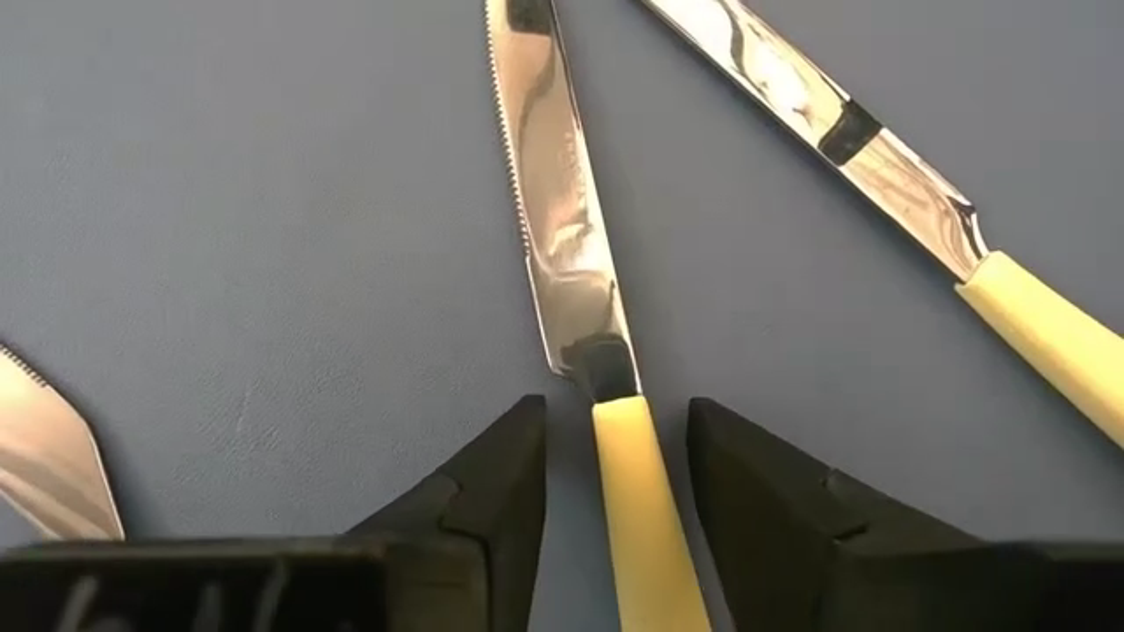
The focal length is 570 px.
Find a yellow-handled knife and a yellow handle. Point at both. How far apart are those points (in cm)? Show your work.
Yellow-handled knife: at (1072, 348), depth ≈ 9.1 cm
Yellow handle: at (661, 606), depth ≈ 8.6 cm
Gap in the image plane ≈ 7.8 cm
Depth gap = 9.1 - 8.6 = 0.5 cm
Total distance = sqrt(gap in the image plane^2 + depth gap^2) = sqrt(7.8^2 + 0.5^2) = 7.8 cm
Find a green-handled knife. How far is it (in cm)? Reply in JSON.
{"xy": [53, 473], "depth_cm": 9.5}
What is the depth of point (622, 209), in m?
0.099
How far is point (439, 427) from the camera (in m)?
0.097
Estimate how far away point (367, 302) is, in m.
0.098
